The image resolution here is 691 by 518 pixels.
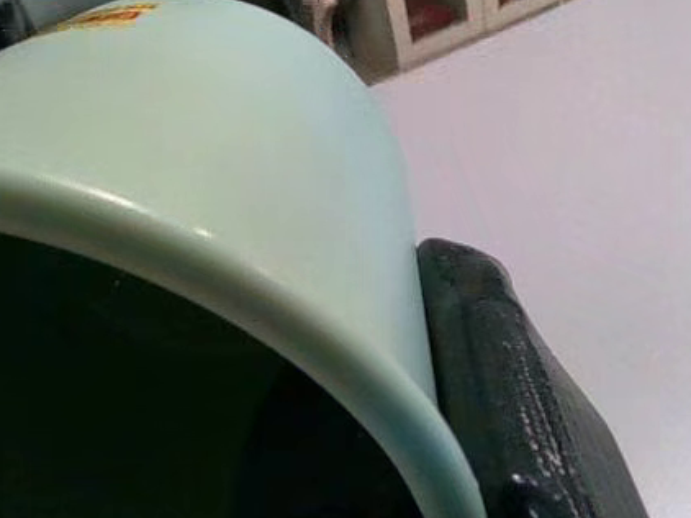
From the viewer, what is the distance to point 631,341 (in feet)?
1.08

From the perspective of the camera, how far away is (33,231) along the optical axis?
0.163 ft

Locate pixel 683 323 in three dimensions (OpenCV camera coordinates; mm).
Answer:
(165, 31, 328)

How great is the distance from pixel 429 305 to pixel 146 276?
0.03m

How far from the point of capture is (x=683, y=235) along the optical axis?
1.216ft

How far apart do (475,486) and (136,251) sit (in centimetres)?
3.1

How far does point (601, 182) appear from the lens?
0.42m

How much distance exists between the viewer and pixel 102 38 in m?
0.07

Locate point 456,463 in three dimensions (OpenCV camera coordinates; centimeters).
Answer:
(0.8, 1.5, 5.2)

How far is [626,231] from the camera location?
15.18 inches

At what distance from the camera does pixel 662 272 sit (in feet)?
1.17

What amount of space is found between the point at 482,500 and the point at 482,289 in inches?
0.86

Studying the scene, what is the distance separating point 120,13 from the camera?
7.5cm

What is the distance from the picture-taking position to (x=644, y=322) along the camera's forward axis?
1.102 ft

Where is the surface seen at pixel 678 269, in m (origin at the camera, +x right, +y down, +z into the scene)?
(0.176, 0.005, 0.354)
